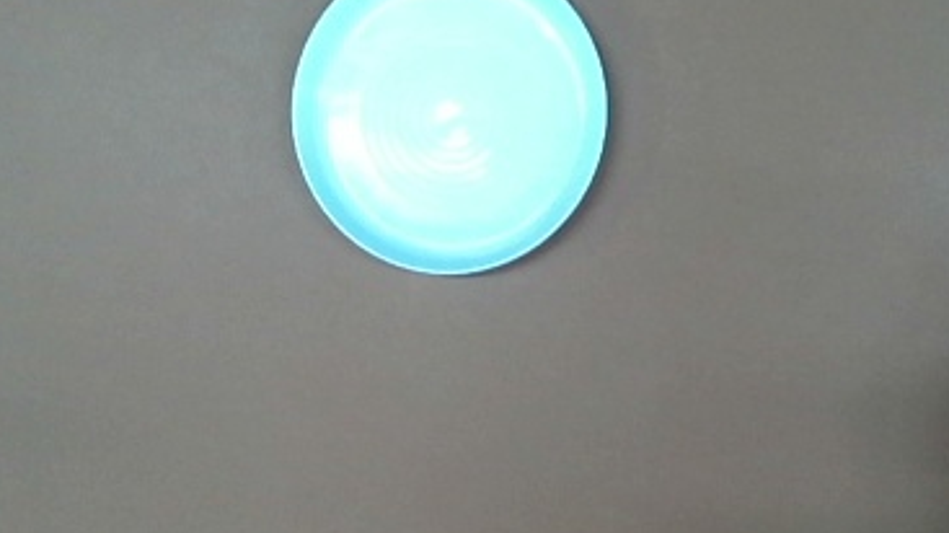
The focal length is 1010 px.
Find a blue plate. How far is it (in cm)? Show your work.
Position in the image: (448, 97)
Opposite edges: (293, 111), (606, 111)
Apparent span = 606 - 293 = 313 px
Real span ≈ 18.4 cm
Distance = focal length · real span / apparent span = 1010 · 18.4 / 313 = 59.4 cm
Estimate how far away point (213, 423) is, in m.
0.64
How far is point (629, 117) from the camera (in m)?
0.59
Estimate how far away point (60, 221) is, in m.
0.63
